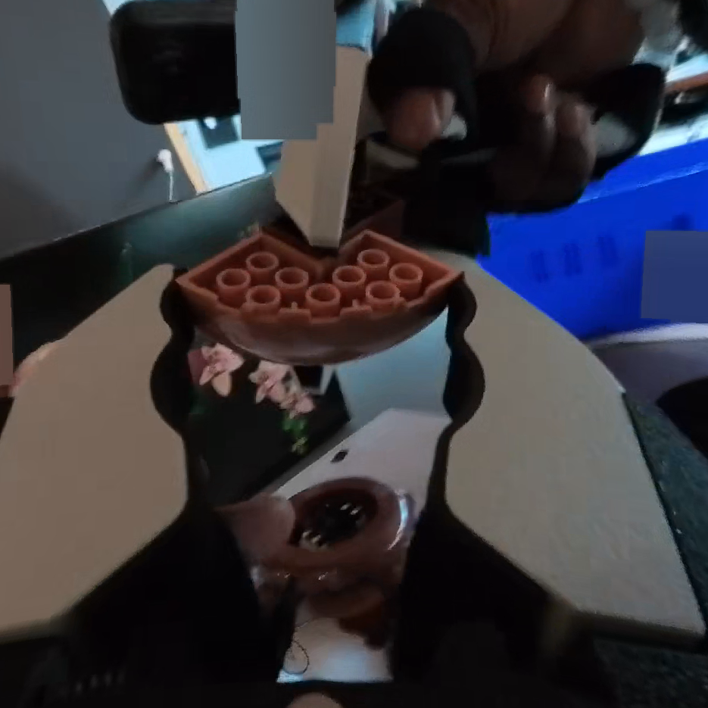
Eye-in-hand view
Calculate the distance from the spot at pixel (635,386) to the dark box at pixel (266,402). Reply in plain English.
In the real scene, the spot at pixel (635,386) and the dark box at pixel (266,402) are separated by 230 millimetres, point to point.
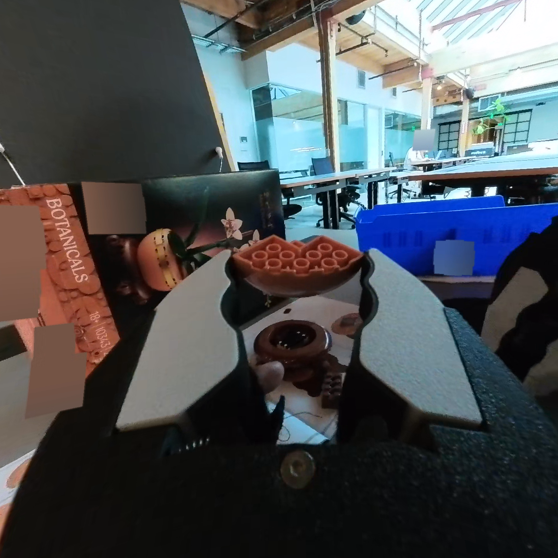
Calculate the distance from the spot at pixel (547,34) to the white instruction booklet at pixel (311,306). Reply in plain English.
In the real scene, the spot at pixel (547,34) and the white instruction booklet at pixel (311,306) are separated by 6735 millimetres, point to point.
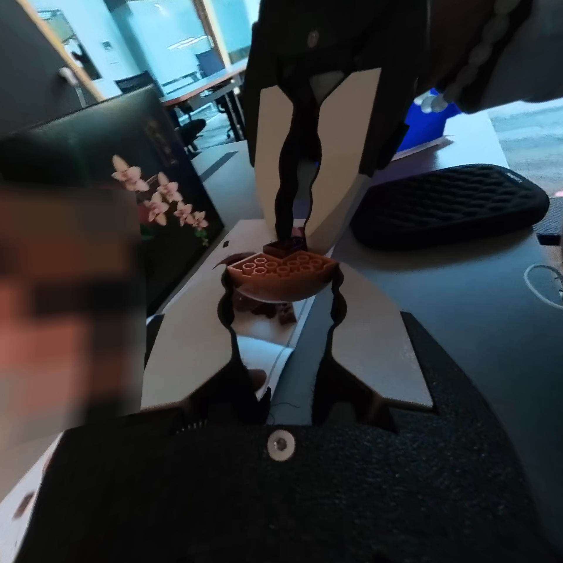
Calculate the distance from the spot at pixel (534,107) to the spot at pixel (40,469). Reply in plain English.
In the real scene, the spot at pixel (534,107) and the spot at pixel (40,469) are separated by 2934 millimetres, point to point.
